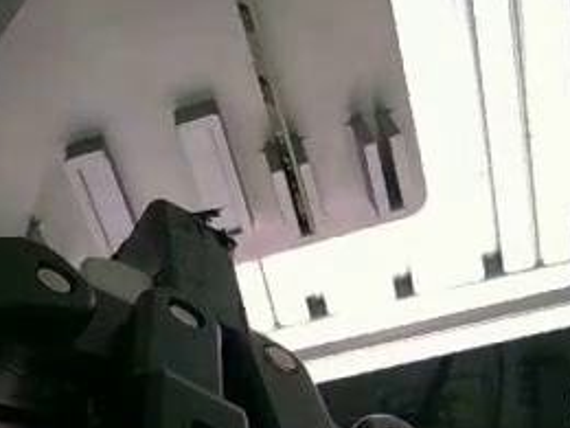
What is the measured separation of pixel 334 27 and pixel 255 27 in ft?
0.098

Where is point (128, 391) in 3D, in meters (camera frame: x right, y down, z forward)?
(-0.018, 0.021, 0.099)

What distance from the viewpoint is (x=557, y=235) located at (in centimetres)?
40.8

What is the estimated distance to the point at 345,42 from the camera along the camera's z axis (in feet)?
1.146

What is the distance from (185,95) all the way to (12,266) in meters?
0.249

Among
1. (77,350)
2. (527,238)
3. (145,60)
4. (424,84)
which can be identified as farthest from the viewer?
(527,238)

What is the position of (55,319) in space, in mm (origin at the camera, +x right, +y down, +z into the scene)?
(-28, 13, 104)

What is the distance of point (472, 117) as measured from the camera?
0.379 metres

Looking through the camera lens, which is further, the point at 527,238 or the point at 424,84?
the point at 527,238

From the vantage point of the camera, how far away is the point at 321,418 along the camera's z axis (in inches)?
4.74

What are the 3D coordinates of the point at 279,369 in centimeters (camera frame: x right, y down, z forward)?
(-0.1, 2.3, 12.7)

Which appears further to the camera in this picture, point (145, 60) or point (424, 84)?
point (424, 84)

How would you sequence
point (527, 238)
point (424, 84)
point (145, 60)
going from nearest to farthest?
point (145, 60) < point (424, 84) < point (527, 238)

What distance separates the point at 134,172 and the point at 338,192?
0.086 meters

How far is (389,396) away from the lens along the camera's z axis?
145.6 cm

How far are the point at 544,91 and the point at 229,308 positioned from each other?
0.270 metres

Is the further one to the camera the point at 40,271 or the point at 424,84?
the point at 424,84

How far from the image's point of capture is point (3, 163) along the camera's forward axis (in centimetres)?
35.2

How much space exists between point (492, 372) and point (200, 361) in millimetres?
1416

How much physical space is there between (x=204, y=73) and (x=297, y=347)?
143 mm

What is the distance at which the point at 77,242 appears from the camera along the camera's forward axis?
372mm

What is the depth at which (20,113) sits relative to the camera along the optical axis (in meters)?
0.343

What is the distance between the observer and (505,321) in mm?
424
